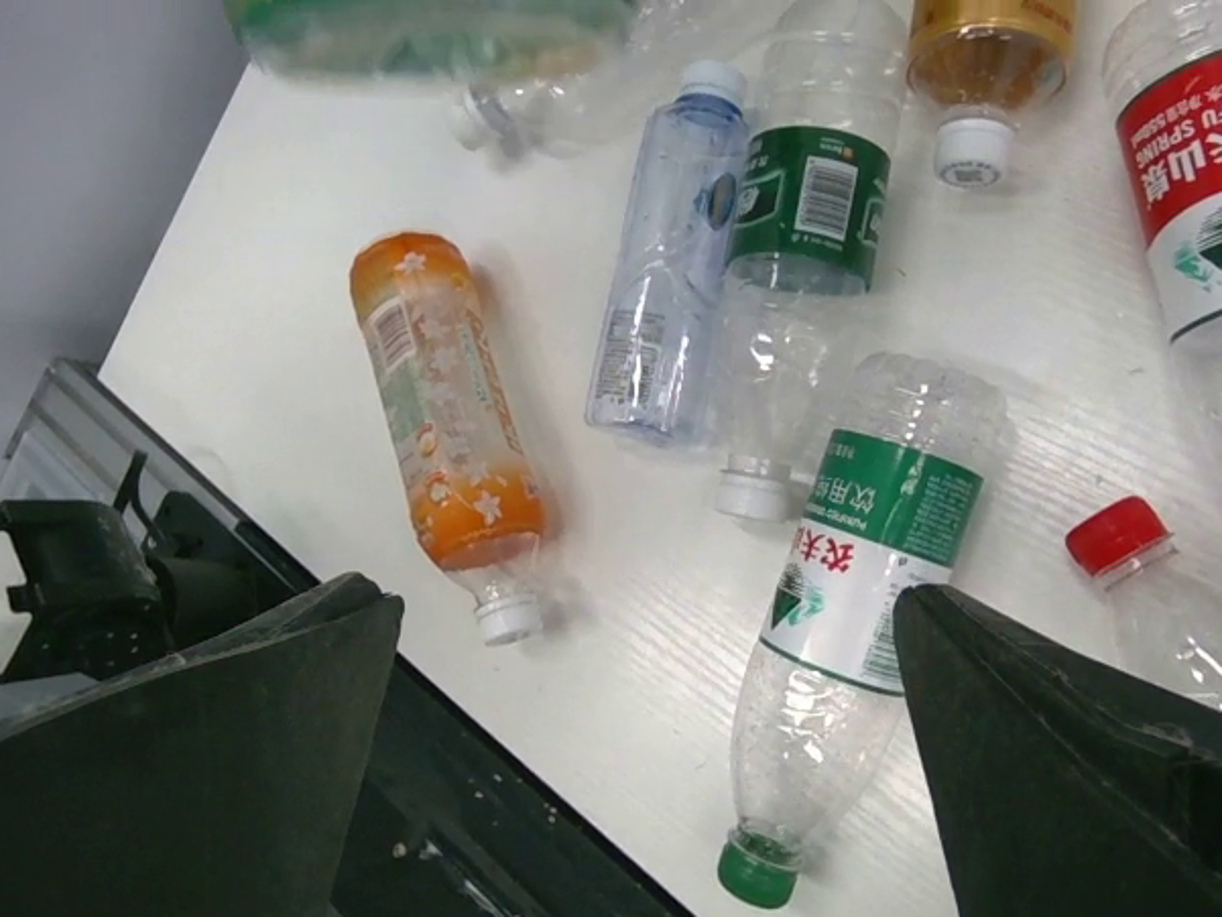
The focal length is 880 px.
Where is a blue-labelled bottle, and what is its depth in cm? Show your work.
Location: (653, 350)
Endpoints: (640, 436), (706, 62)
Size in pixels = √((706 - 640)² + (436 - 62)²) = 380 px
Actual size ≈ 18.1 cm
Depth = focal length × actual size / size in pixels = 880 × 18.1 / 380 = 41.9 cm
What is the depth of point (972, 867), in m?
0.113
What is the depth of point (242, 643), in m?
0.104
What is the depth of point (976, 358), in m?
0.382
